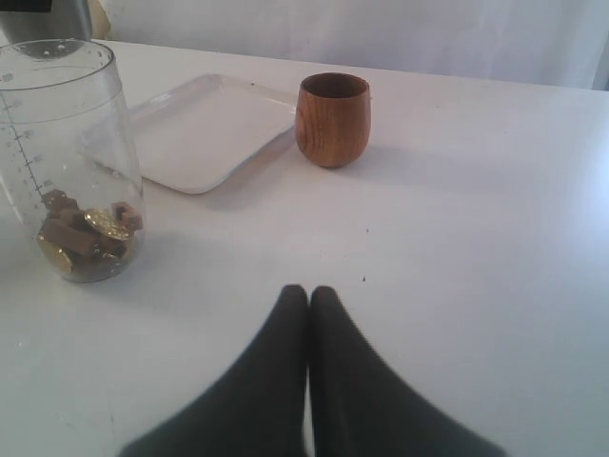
Q1. Where should a robot be, right or left of the white tray at [205, 133], to push it away from the side edge of the picture it's nearest?
A1. left

Q2. Once the photo is flipped left to right, which side of the frame holds the white tray at [205, 133], right or left?
A2. right

